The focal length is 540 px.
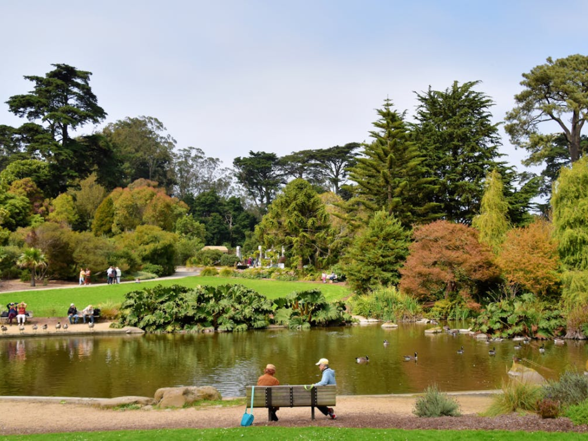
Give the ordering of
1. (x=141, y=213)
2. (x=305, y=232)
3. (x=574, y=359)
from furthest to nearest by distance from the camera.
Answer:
(x=141, y=213) > (x=305, y=232) > (x=574, y=359)

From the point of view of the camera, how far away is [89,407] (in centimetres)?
1053

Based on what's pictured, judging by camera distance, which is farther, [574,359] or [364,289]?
[364,289]

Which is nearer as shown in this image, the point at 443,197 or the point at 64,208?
the point at 443,197

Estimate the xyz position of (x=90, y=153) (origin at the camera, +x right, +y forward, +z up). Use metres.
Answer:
(-21.68, 58.05, 7.07)

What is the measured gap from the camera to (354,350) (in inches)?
673

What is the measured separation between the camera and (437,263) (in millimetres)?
24382

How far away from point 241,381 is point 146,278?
26.3 m

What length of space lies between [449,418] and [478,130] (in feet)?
94.5

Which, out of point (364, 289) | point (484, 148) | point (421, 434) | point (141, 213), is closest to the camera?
point (421, 434)

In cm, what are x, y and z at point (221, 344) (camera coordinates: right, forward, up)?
(-248, 1869, -426)

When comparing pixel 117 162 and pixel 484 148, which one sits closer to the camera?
pixel 484 148

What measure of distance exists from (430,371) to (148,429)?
804 cm

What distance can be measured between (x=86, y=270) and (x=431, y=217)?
21568 millimetres

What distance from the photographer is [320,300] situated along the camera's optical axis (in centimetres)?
2313

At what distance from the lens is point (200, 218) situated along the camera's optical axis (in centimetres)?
7882

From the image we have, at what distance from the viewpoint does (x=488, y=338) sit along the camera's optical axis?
19266 mm

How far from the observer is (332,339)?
19.5 meters

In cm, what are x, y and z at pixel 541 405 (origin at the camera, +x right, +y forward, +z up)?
(383, 834, -285)

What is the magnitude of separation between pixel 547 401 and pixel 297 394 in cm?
388

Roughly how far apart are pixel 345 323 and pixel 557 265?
898cm

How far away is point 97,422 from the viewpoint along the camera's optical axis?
30.3 ft

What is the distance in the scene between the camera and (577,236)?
2098cm
